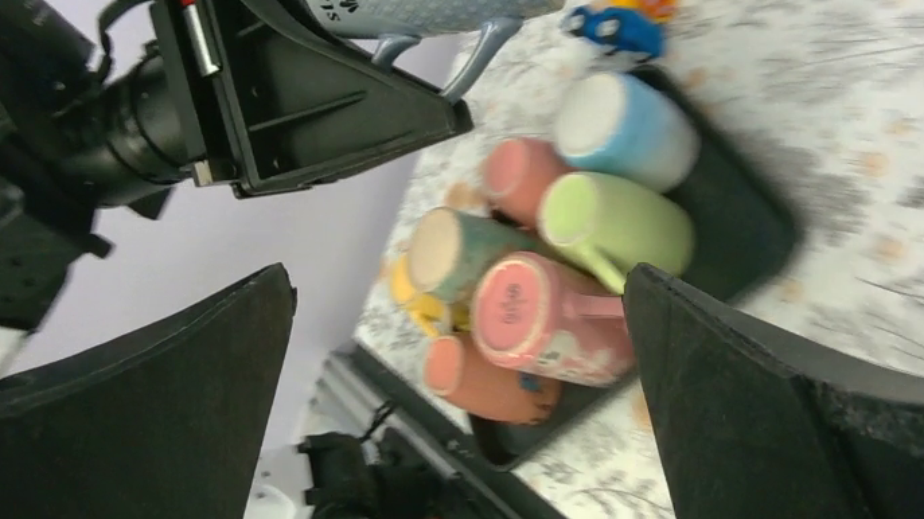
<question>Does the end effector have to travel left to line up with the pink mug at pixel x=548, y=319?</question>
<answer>nope</answer>
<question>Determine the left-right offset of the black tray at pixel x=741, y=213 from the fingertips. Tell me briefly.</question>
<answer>Looks like 21.1 cm right.</answer>
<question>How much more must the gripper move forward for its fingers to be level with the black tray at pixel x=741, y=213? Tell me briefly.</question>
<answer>Around 19.1 cm forward.</answer>
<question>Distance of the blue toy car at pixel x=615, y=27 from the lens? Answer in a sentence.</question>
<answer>The depth is 51.8 cm.</answer>
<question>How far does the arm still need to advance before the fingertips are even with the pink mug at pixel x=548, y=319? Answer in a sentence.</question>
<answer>I'd say 11.3 cm.</answer>
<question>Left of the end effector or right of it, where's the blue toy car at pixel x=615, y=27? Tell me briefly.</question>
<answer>Going by the photo, right.</answer>
